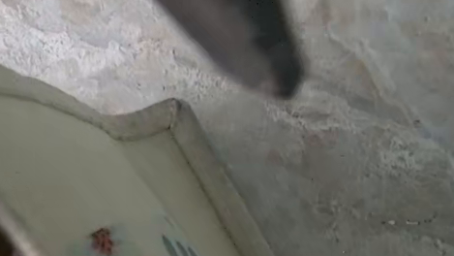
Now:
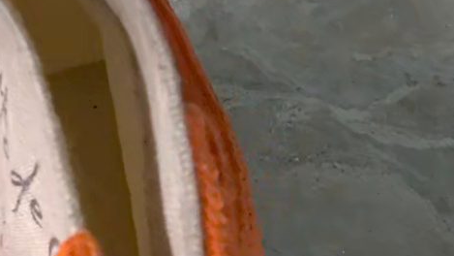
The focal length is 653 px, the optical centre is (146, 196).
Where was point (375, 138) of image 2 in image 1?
out of view
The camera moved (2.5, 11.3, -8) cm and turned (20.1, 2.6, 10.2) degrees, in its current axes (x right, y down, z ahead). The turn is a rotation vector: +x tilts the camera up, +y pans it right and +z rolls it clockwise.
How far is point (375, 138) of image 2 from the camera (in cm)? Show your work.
Same point in image 1: out of view, so can't triangulate
Depth by eye ≈ 36.2 cm
